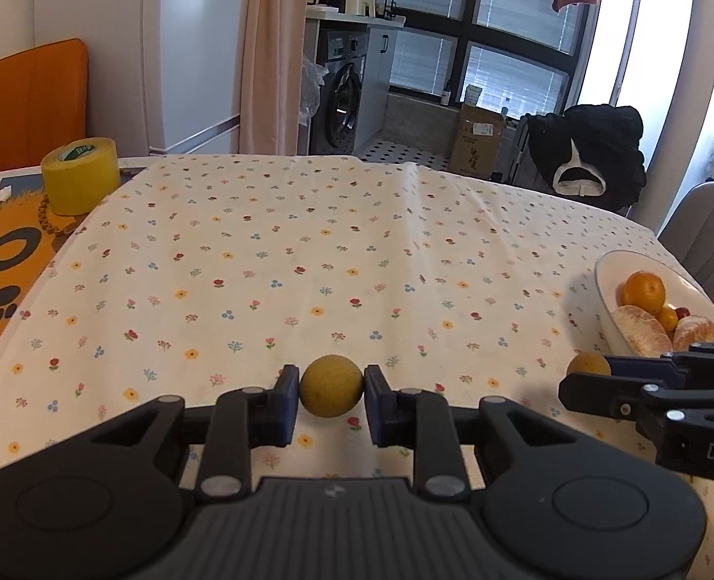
**Question:** Please tell me the depth of the spot at pixel [607, 441] as seen from the camera. [cm] Just the number.
**Answer:** 18.3

**Question:** Please tell me the depth of the spot at pixel [177, 91] as seen from the camera. [cm] Just the number.
**Answer:** 70.1

**Question:** Please tell me the depth of the spot at pixel [610, 159] as seen from the camera. [cm] Just the number.
**Answer:** 93.0

**Question:** Please tell me the depth of the spot at pixel [235, 134] as seen from the camera. [cm] Just the number.
**Answer:** 101.3

**Question:** Please tell me the depth of the spot at pixel [384, 135] as seen from the camera. [cm] Just the number.
**Answer:** 263.4

**Question:** Please tell me the depth of the spot at pixel [558, 110] as seen from the camera. [cm] Just the number.
**Answer:** 219.8

**Question:** What distance separates the spot at pixel [489, 89] from the camera in cm? Just the number.
**Answer:** 232.1

**Question:** what is distance between the spot at pixel [610, 159] and the spot at pixel [489, 89]
[cm] Just the number.
**Answer:** 173.1

